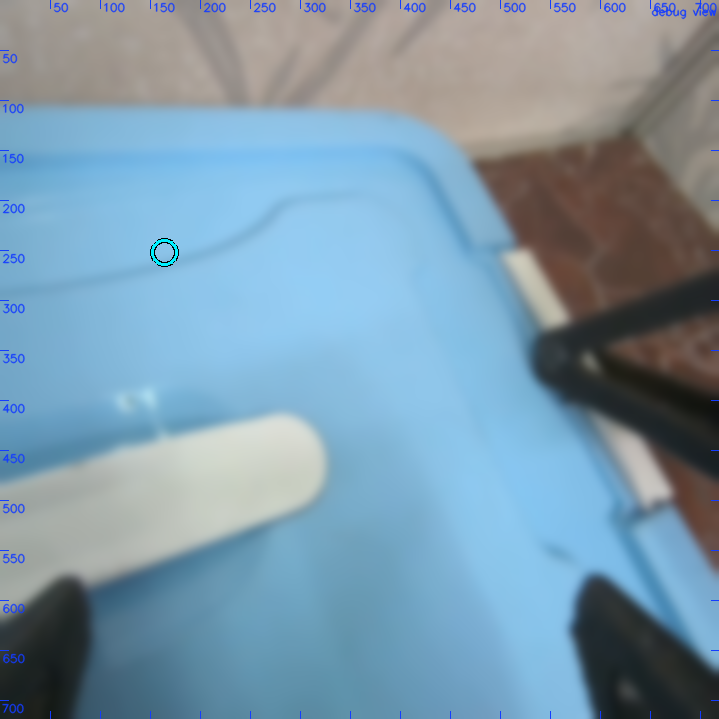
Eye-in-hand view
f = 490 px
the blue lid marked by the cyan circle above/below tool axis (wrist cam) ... Up 4.0 cm.
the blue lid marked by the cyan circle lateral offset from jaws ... Left 4.7 cm.
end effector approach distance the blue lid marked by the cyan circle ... 7.8 cm.
